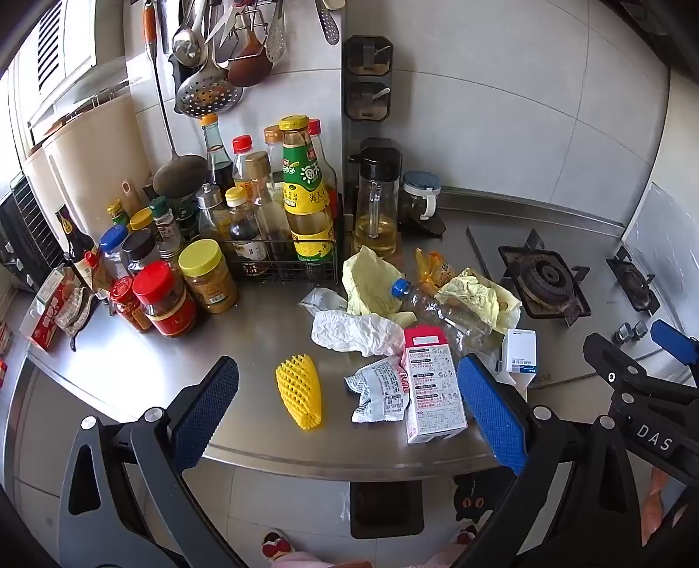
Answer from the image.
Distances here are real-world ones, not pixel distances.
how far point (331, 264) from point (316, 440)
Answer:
26.6 cm
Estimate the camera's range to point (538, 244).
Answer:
48.8 cm
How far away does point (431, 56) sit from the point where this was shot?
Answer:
38.7 cm
